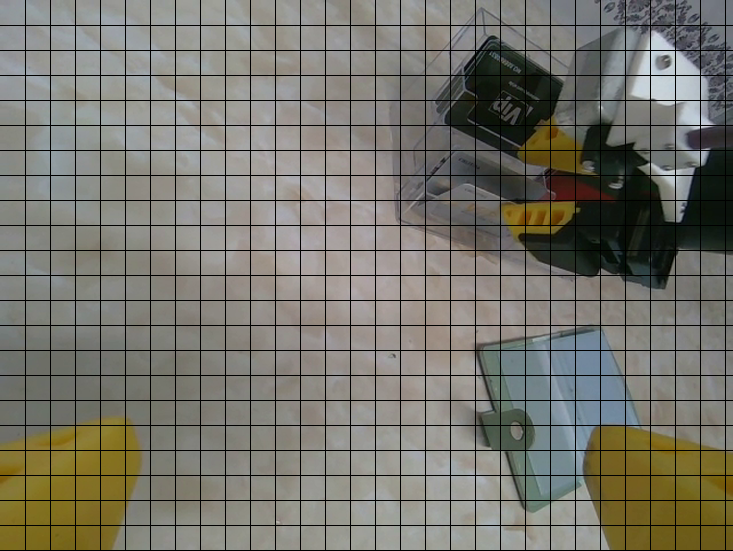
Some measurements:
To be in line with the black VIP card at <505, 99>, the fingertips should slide 9 cm to the right.
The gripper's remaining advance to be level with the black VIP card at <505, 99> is 25 cm.
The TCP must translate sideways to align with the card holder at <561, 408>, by 14 cm to the right.
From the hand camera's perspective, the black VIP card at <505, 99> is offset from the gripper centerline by 5 cm up.
